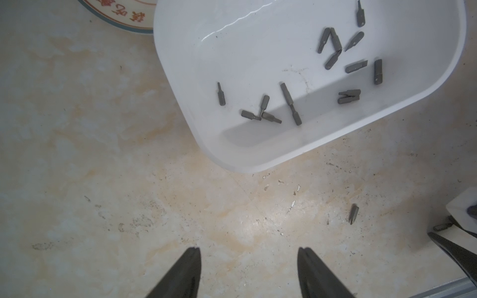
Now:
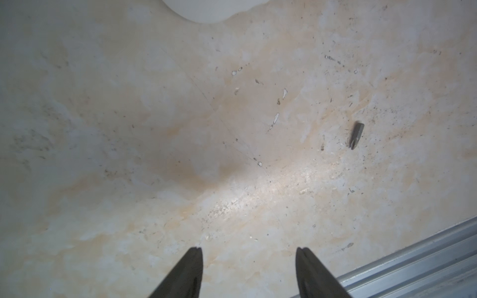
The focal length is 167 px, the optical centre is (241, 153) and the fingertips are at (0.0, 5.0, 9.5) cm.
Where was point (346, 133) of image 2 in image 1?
[346, 212]
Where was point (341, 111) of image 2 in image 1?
[340, 197]
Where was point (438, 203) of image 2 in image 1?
[431, 263]
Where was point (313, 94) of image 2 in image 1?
[319, 187]
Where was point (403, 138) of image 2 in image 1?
[392, 214]
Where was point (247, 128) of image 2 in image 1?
[273, 210]
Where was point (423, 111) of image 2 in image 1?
[407, 195]
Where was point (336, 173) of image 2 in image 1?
[339, 240]
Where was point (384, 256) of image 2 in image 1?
out of view
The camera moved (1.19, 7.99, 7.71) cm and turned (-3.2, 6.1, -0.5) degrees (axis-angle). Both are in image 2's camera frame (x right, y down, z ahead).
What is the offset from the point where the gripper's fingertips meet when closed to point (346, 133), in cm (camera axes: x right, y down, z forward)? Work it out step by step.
In image 1: (346, 212)
Lens distortion: small, but non-square pixels can throw off triangulation
Depth by eye ~ 16.2 cm
Right of the camera = (x - centre x) * depth / focal length = (346 - 241) * 16.2 / 167 = 10.2 cm
Down from the camera = (y - centre y) * depth / focal length = (133 - 153) * 16.2 / 167 = -1.9 cm
From the fingertips = (right, down, depth) - fingertips = (10.2, -1.9, 16.2) - (0.0, 5.0, 9.5) = (10.2, -6.9, 6.7) cm
Is that point where the fingertips would close? no
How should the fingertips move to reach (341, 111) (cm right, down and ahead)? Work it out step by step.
In image 1: (340, 197)
Lens distortion: small, but non-square pixels can throw off triangulation
Depth by eye ~ 15.7 cm
Right of the camera ~ 9.3 cm
Down from the camera ~ -3.7 cm
From the fingertips = (right, down, depth) - fingertips = (9.3, -3.7, 15.7) - (0.0, 5.0, 9.5) = (9.3, -8.7, 6.2) cm
Is that point where the fingertips would close? no
